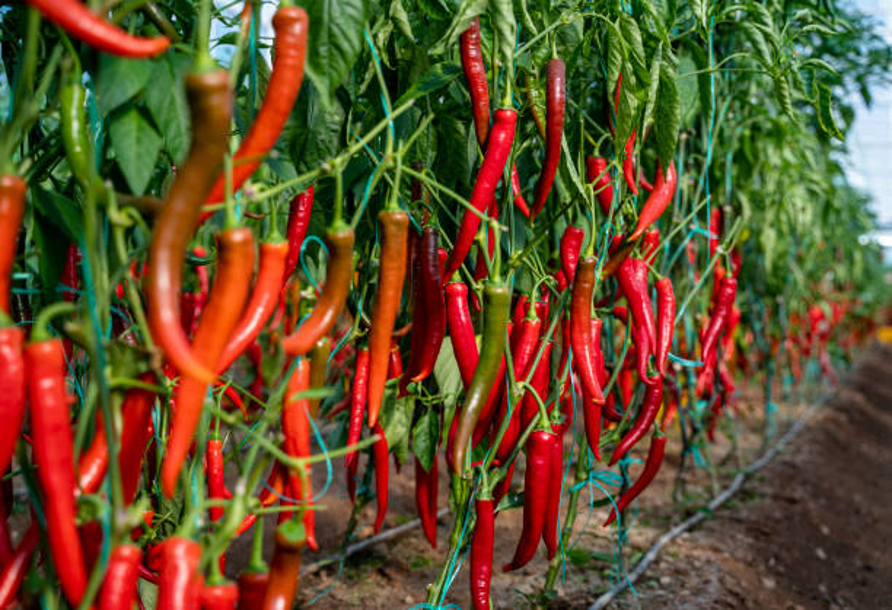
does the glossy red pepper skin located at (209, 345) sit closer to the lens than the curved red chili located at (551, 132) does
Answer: yes
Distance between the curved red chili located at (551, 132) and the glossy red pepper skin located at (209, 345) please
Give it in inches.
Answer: ~14.0 inches
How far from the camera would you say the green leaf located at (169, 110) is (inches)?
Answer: ~27.8 inches
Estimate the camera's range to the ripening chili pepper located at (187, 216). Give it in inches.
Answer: ~24.5 inches
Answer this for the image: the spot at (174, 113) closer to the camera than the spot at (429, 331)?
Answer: yes
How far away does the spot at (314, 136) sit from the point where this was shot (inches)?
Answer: ~33.6 inches
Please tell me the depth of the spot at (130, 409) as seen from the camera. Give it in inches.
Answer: ~27.0 inches
